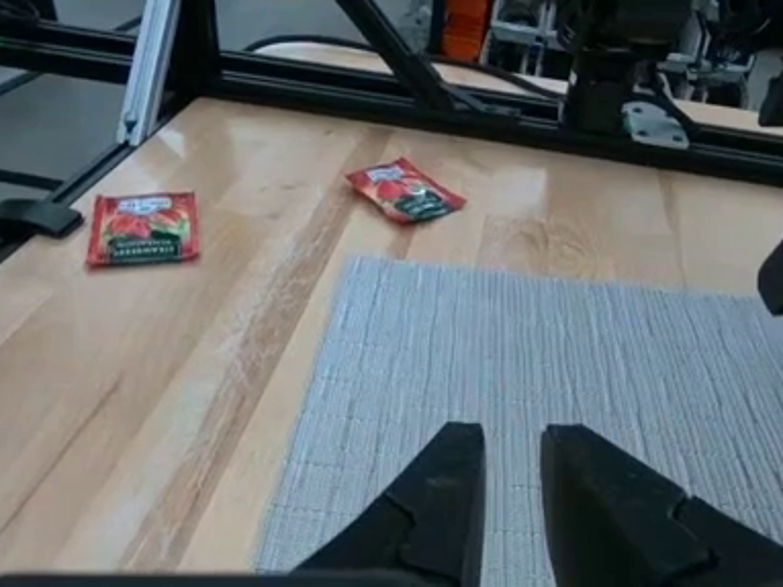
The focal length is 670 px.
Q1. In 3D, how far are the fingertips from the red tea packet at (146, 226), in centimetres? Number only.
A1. 38.4

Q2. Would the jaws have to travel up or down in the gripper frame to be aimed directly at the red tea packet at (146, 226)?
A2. down

